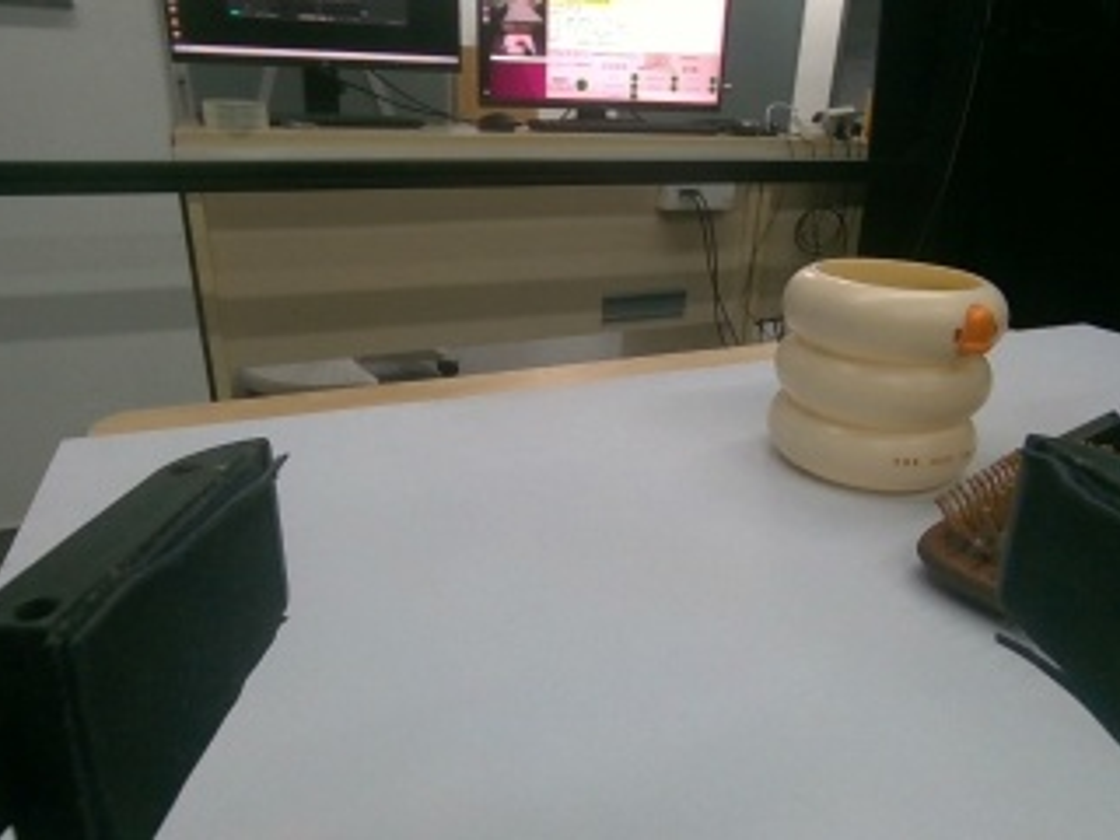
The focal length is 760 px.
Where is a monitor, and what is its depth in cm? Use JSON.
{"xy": [589, 57], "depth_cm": 178.9}
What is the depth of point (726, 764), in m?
0.214
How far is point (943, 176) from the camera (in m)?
1.427
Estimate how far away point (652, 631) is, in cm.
26.8
